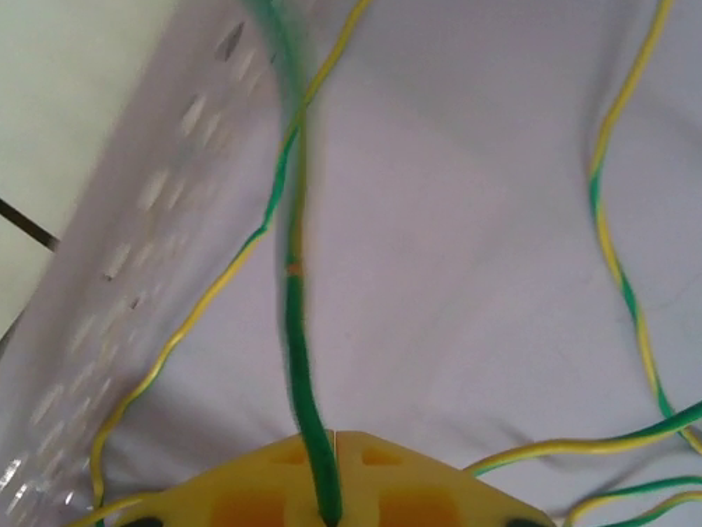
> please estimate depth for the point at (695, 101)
Seen from the camera, the point at (695, 101) lies at a depth of 18 centimeters.
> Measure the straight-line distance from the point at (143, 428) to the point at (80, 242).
The direct distance between the point at (143, 428) and the point at (80, 242) works out to 10 centimeters.
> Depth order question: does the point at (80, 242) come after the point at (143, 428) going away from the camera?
Nope.
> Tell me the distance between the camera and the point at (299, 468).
From where the picture was taken, the point at (299, 468) is about 8 centimeters away.
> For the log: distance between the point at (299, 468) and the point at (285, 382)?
The distance from the point at (299, 468) to the point at (285, 382) is 9 centimeters.
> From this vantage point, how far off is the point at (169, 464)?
From the viewpoint of this photo, the point at (169, 464) is 17 centimeters away.
